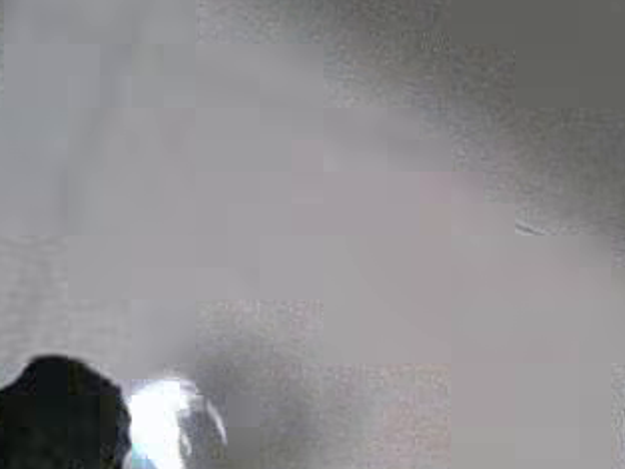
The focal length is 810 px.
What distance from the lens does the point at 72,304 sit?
1.897 ft

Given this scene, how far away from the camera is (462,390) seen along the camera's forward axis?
1.991 ft

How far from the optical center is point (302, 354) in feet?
1.952

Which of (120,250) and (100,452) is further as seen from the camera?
(120,250)

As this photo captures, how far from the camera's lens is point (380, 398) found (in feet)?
1.956

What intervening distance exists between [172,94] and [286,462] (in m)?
0.285

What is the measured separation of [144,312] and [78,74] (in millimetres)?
181

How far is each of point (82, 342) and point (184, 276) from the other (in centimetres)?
8.7

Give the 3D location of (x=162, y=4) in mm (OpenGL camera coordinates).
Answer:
(-113, 171, -631)

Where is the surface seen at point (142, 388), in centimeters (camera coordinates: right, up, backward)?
(-12.2, -11.2, -57.3)

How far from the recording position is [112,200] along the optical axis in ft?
1.951

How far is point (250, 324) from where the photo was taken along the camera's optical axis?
594 mm

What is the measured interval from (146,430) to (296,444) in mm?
109

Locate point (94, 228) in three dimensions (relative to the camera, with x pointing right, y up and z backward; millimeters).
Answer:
(-158, 3, -589)

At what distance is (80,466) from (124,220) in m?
0.519

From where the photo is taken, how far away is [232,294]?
59.6 cm

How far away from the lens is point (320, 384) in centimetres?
59.3

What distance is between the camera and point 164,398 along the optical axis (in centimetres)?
57.3

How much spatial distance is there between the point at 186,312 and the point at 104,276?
64 millimetres
